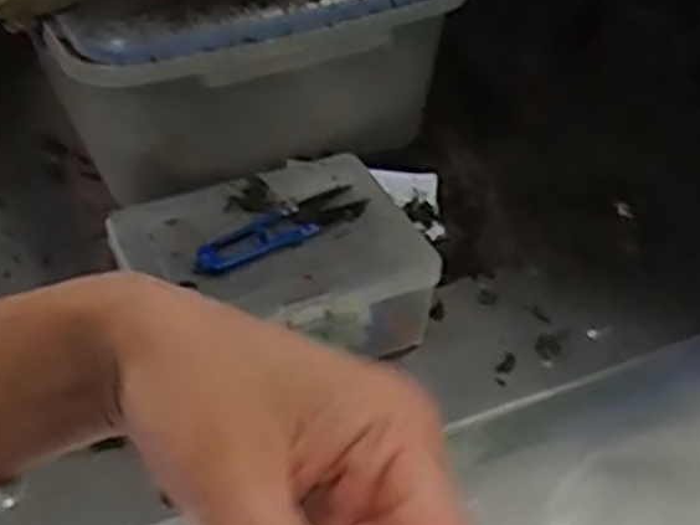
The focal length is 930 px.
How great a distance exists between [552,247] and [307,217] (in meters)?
0.204

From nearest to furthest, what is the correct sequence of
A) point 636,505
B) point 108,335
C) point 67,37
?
point 108,335, point 636,505, point 67,37

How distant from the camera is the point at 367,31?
623 mm

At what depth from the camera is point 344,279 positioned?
21.74 inches

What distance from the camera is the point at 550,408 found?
560 millimetres

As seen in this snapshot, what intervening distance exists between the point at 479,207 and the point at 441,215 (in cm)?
2.9

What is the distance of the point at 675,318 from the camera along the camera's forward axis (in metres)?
0.652

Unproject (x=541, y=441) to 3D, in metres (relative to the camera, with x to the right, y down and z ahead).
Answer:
(0.107, 0.100, 0.540)

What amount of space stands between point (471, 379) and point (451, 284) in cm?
7.9

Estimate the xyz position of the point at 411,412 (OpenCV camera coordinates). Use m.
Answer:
(0.014, 0.036, 0.227)

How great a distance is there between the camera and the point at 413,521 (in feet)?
0.697

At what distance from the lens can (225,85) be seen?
0.586 metres

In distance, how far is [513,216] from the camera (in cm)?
70.3

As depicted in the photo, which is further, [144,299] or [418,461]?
[144,299]

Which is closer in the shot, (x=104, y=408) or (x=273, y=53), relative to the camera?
(x=104, y=408)

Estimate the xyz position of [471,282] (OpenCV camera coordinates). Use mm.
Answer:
(82, 13, 643)

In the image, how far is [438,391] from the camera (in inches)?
22.84

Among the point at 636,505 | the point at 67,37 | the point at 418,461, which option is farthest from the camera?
the point at 67,37

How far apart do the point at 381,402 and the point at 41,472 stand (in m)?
0.361

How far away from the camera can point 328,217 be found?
1.901 feet

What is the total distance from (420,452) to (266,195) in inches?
15.28

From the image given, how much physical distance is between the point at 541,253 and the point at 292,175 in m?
0.195
